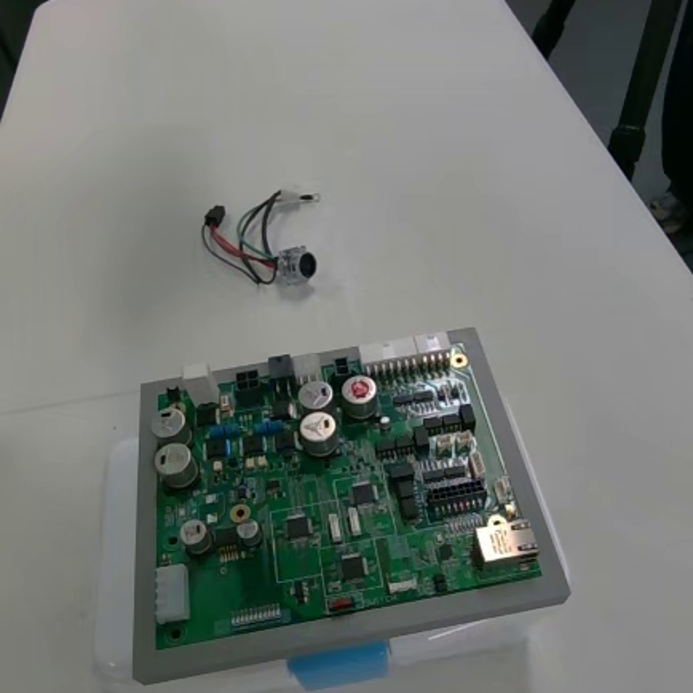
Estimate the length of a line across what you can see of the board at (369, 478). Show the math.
Actual size ≈ 16.9 cm
Opposite edges: (157, 521), (498, 453)
Apparent size = √((498 - 157)² + (521 - 453)²) = 348 px
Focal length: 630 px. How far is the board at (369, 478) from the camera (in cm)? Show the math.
Distance = focal length · actual size / apparent size = 630 · 16.9 / 348 = 30.6 cm
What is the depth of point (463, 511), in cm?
29.7
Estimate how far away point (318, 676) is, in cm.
31.0
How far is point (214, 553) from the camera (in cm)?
29.2
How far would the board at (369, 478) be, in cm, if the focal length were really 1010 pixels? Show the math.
Distance = focal length · actual size / apparent size = 1010 · 16.9 / 348 = 49.0 cm
